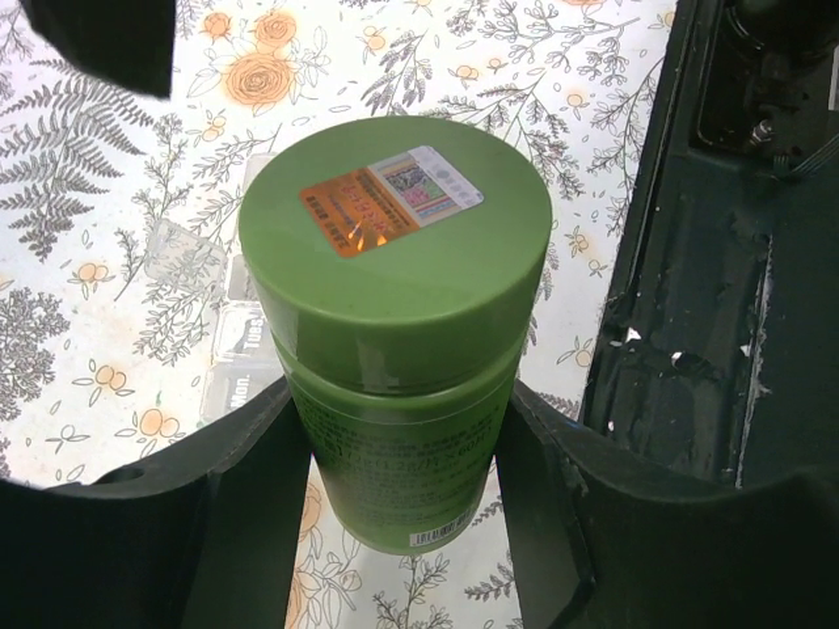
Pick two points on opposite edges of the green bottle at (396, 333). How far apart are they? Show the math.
Real size ≈ 4.4 cm
Endpoints: (285, 372), (538, 285)
Size in the image = √((538 − 285)² + (372 − 285)²) = 268 px
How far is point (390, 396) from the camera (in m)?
0.080
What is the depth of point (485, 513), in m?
0.234
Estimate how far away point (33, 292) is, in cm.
27.5
